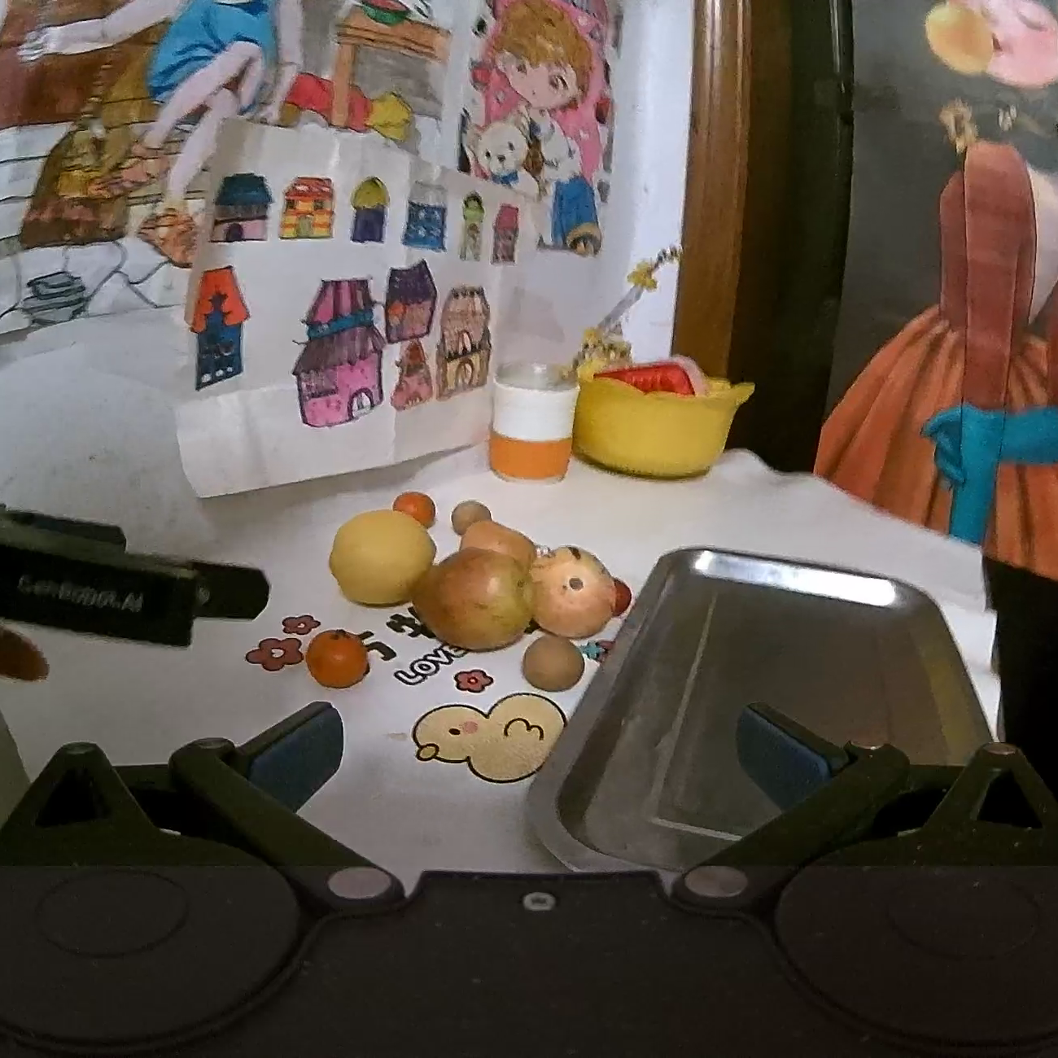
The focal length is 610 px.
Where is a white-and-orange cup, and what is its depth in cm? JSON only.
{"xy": [534, 398], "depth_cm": 54.2}
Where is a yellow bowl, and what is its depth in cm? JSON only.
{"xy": [652, 435], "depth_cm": 57.9}
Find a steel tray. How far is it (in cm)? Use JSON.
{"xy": [643, 780], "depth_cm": 23.9}
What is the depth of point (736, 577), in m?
0.419
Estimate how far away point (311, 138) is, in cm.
32.5
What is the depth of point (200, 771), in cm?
7.4
